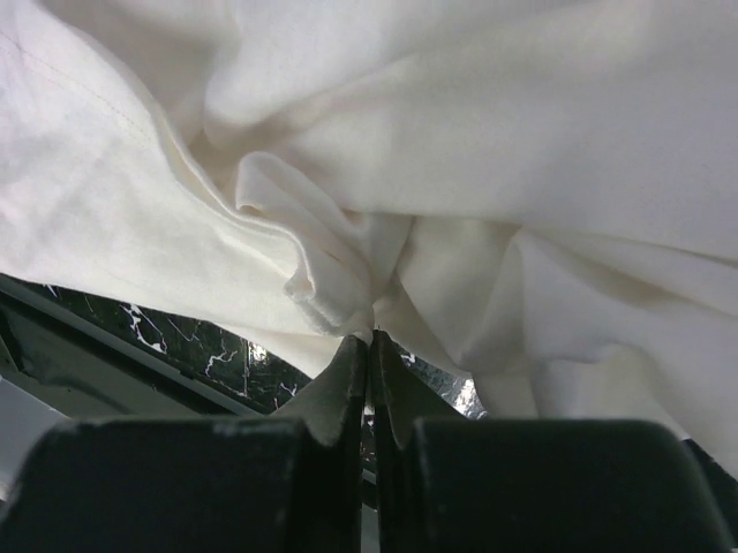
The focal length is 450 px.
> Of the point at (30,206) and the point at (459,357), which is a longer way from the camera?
point at (30,206)
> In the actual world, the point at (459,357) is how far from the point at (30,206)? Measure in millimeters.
174
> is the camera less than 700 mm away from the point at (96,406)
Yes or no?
yes
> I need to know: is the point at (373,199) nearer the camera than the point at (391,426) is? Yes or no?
no
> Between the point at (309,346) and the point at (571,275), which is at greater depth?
point at (309,346)
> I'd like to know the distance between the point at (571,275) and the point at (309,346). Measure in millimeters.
90
